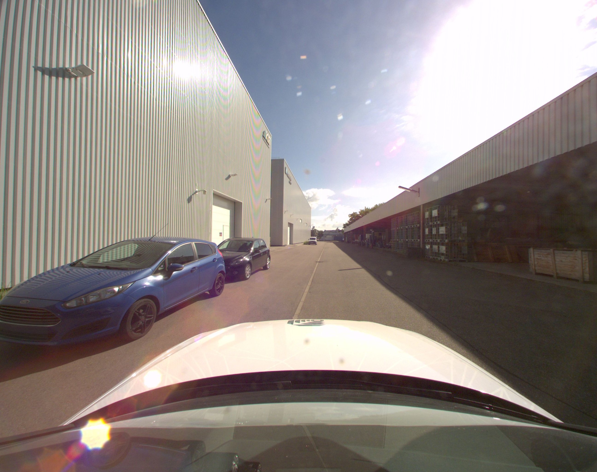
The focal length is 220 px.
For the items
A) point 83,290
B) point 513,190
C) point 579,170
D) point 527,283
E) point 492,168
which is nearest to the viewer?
point 83,290

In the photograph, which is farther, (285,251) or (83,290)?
(285,251)

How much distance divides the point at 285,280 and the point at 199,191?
789cm

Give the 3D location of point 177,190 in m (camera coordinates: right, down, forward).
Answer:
(-6.17, -2.16, 11.01)

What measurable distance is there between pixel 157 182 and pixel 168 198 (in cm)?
87

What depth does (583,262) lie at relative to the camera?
677cm

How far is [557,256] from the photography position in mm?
7531

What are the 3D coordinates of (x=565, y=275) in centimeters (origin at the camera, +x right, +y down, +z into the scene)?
(857, 132, 730)

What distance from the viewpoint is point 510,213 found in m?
26.1

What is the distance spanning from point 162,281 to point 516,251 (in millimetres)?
16933

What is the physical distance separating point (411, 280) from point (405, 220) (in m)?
14.3

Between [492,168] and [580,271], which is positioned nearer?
[580,271]

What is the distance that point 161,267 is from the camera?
12.3 feet

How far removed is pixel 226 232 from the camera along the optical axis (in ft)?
58.5

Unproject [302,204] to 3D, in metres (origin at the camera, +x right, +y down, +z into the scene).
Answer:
(0.05, -8.72, 64.72)

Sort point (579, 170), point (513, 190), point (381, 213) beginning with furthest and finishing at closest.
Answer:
point (381, 213), point (513, 190), point (579, 170)

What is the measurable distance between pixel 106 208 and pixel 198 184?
568 cm

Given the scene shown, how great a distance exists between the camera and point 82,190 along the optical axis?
6768 mm

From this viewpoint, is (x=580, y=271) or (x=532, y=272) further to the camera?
(x=532, y=272)

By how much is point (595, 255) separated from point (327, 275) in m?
8.23

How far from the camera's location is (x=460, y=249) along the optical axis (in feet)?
42.5

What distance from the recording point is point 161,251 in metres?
5.08

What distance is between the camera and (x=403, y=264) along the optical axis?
12.3 m
